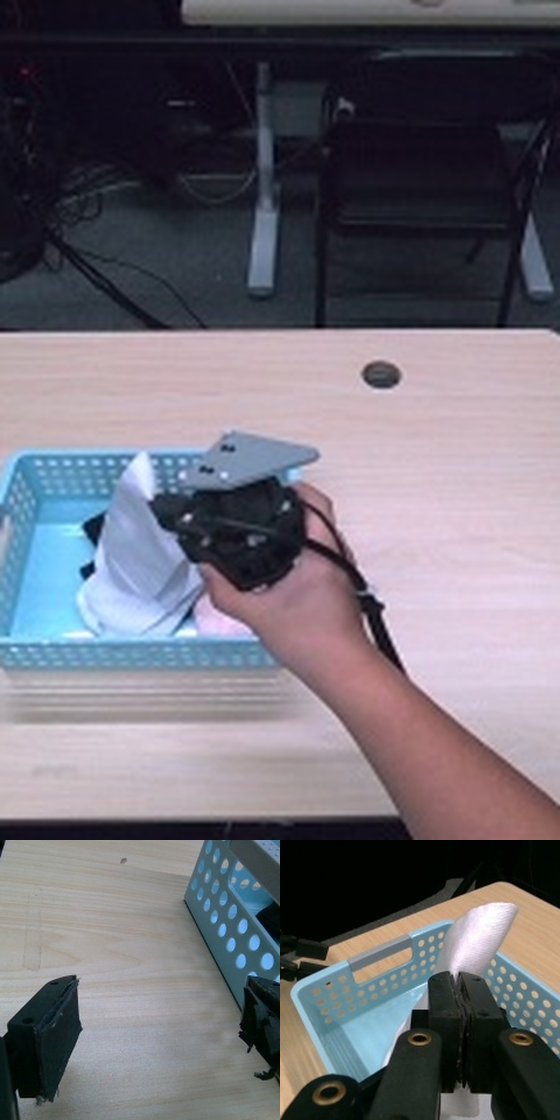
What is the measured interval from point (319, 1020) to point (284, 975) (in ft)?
0.201

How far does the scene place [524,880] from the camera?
1469 millimetres

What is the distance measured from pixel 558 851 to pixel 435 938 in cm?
130.1

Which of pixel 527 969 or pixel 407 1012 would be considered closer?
pixel 407 1012

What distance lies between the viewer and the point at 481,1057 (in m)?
0.077

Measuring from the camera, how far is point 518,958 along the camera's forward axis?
42.8 cm

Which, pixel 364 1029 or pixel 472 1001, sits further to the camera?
pixel 364 1029

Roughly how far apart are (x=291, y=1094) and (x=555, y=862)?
1.520 m

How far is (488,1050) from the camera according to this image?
76 mm

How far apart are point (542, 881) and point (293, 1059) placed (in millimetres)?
1515

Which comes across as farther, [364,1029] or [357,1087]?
[364,1029]

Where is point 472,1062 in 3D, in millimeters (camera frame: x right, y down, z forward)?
(15, 23, 78)

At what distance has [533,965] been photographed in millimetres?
417

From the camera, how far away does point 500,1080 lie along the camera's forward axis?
0.074m

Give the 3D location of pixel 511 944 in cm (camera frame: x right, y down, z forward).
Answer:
(15.1, -5.8, 45.2)

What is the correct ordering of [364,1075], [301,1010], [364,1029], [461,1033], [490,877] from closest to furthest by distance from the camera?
[461,1033] < [301,1010] < [364,1075] < [364,1029] < [490,877]

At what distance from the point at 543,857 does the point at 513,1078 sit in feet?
5.174

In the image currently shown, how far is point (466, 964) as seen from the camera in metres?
0.121

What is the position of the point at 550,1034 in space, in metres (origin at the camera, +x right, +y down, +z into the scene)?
(0.137, 0.057, 0.287)

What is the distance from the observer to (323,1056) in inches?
8.96

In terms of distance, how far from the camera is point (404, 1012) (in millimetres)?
357

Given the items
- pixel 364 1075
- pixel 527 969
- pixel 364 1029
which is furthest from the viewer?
pixel 527 969

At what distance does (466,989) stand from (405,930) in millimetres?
407
